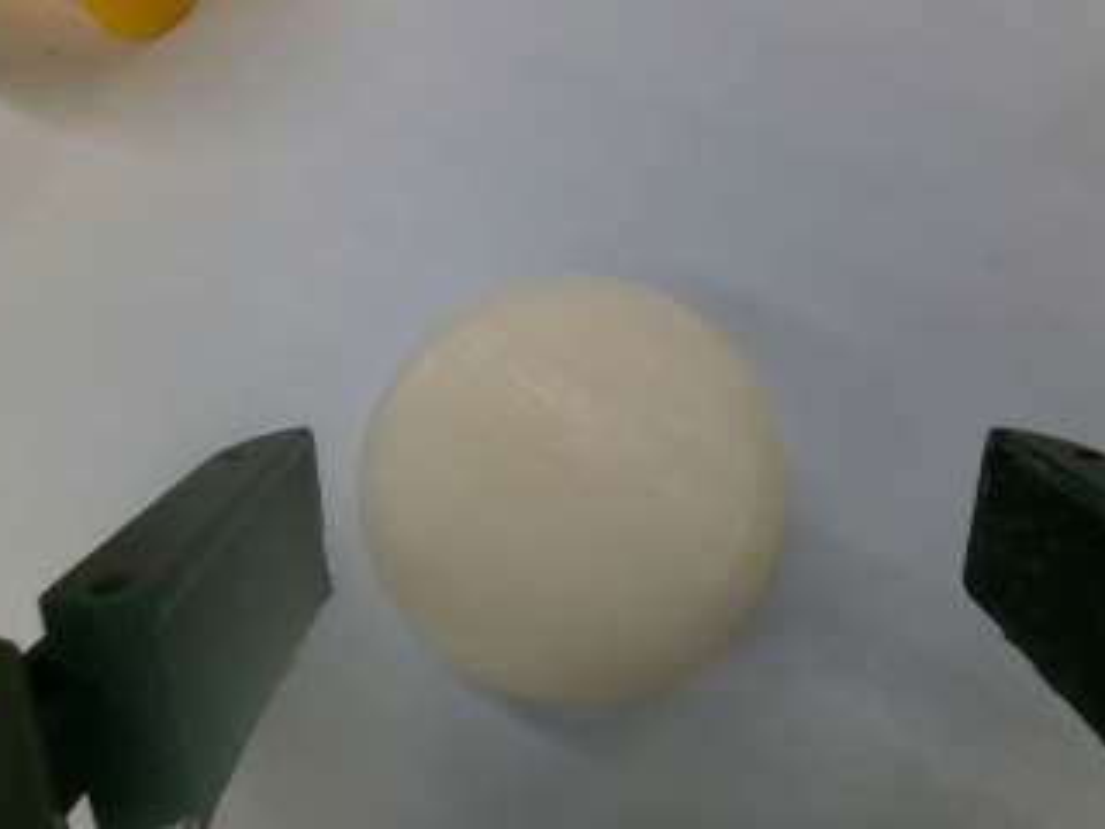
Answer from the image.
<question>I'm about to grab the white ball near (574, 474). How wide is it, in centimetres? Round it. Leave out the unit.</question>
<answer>6</answer>
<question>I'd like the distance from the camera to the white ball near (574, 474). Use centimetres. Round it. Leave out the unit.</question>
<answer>11</answer>
